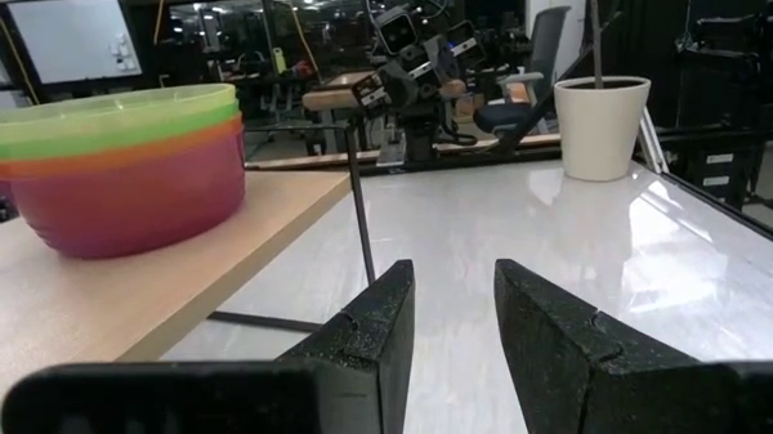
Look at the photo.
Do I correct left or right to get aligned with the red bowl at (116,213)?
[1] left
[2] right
[1]
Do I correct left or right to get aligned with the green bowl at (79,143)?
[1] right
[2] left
[2]
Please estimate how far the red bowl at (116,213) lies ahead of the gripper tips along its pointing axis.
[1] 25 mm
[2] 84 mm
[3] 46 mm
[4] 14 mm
[2]
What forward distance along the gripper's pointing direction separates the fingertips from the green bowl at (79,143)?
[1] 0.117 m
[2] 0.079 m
[2]
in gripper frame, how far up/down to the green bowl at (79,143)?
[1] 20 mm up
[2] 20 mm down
[1]
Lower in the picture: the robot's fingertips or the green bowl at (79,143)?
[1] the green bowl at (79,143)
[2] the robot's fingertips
[2]
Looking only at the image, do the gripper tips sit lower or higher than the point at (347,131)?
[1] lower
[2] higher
[1]
